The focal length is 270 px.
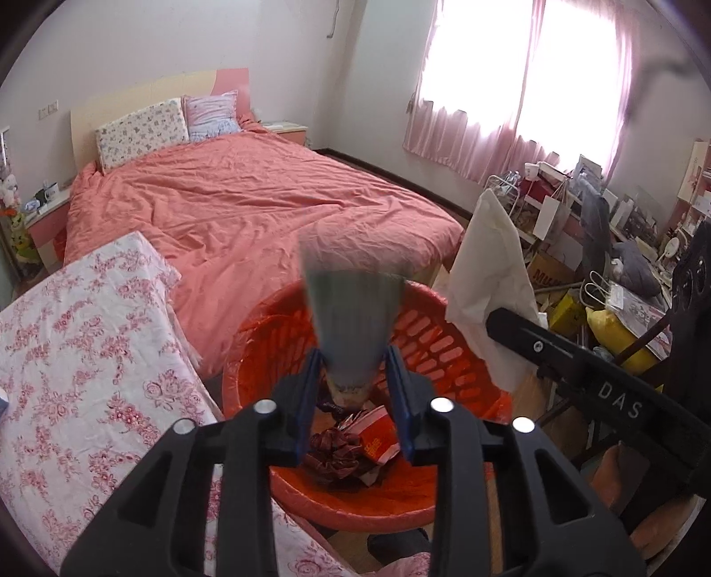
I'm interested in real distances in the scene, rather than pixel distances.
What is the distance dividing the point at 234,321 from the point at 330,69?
9.486 ft

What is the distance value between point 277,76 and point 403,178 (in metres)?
1.595

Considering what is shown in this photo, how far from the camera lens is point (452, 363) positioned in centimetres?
31.7

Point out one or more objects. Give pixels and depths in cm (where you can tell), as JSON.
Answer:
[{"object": "round red slatted plastic basket", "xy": [426, 350], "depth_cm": 35.0}, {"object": "blurred pale-blue cream tube", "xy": [353, 319]}]

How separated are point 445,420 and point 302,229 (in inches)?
31.22

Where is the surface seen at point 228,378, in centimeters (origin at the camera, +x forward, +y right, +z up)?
(20.5, -10.6, -7.5)

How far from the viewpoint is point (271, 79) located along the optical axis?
183.0cm

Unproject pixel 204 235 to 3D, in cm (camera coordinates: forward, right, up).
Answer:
(72.8, -45.3, 16.6)

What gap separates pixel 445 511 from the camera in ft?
0.136

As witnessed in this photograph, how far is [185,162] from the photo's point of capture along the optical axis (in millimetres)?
1194

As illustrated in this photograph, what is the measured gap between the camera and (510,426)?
6.5 centimetres

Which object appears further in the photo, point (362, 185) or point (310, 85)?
point (310, 85)

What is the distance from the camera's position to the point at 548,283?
1.466 meters

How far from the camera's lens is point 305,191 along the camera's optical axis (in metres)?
1.015

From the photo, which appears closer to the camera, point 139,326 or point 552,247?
point 139,326

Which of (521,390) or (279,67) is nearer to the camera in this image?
(521,390)

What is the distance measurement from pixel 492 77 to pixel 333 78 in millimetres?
1662

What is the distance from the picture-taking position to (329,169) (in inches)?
50.03
